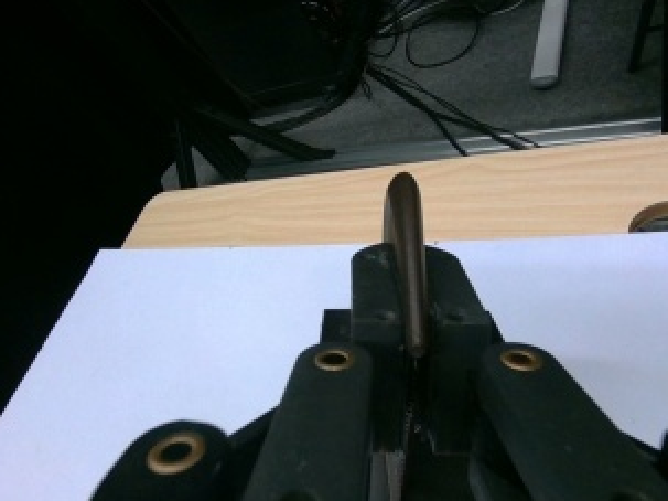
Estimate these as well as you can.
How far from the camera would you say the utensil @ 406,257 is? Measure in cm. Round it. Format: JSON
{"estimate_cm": 9}
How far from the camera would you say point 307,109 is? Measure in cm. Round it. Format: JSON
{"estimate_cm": 168}
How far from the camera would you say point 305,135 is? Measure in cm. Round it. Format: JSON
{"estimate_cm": 163}
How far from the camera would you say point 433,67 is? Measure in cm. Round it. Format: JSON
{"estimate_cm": 151}
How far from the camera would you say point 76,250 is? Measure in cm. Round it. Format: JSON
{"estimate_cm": 131}
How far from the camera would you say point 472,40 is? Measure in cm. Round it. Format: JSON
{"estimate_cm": 149}
